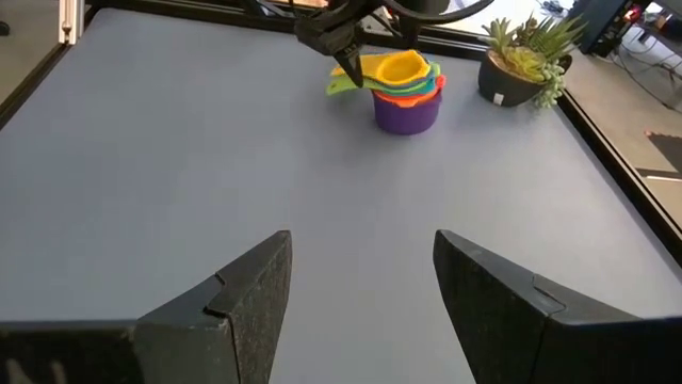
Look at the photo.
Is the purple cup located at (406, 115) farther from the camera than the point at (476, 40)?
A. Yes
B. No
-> B.
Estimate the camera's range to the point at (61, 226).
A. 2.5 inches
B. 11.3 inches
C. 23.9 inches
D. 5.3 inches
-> B.
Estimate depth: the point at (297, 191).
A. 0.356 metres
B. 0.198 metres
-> A.
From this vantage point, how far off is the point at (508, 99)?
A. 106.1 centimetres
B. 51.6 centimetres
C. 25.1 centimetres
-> B.
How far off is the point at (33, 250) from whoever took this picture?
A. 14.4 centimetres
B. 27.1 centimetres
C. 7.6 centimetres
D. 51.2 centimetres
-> B.
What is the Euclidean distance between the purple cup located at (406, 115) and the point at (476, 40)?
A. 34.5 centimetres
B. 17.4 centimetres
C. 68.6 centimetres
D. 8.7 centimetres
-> A.
